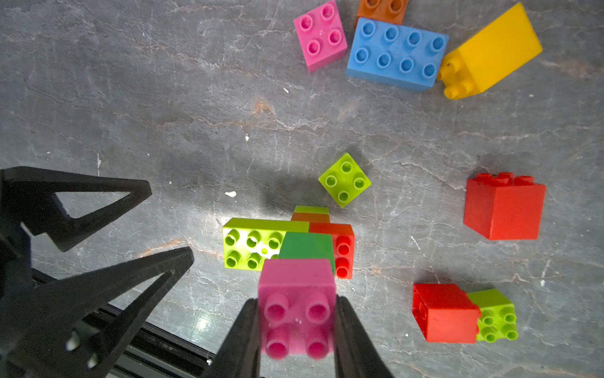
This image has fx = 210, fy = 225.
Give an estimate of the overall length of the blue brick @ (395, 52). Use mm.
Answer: about 63 mm
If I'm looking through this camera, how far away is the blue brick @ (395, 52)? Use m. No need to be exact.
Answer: about 0.15 m
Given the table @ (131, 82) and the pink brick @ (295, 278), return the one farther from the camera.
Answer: the table
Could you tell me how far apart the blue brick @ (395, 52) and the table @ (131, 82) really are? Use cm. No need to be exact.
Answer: about 23 cm
